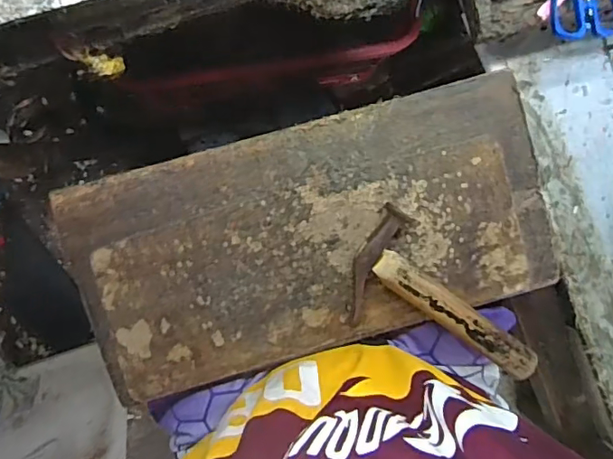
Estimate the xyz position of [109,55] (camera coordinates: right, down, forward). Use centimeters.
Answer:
(-22.8, -20.3, 57.6)

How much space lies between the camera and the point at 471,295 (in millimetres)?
580

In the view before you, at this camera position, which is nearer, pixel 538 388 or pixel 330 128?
pixel 330 128

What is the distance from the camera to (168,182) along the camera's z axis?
1.763 feet

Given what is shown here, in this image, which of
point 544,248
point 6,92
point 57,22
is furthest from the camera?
point 6,92

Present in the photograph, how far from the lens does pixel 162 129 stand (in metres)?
0.97

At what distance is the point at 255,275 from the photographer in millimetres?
560

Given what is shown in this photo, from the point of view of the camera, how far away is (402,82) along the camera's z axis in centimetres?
112.2

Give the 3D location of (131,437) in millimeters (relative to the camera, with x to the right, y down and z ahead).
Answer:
(-382, 450, 1170)

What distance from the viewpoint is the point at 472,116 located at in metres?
0.54

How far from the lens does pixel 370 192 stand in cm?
55.3

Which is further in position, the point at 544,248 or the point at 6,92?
the point at 6,92

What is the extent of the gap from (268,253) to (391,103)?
21.0 cm

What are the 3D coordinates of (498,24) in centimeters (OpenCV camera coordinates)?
(22.7, -24.2, 57.8)

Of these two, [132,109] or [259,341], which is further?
[132,109]

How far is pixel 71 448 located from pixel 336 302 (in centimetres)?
76.7

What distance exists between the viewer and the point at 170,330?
1.852ft

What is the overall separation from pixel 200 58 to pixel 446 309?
0.65 meters

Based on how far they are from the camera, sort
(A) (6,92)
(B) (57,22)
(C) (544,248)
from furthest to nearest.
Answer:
(A) (6,92) > (C) (544,248) > (B) (57,22)

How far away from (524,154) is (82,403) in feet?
3.08

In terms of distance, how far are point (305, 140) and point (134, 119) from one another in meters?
0.70

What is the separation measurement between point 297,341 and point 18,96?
0.89 m

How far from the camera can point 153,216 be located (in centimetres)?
54.2
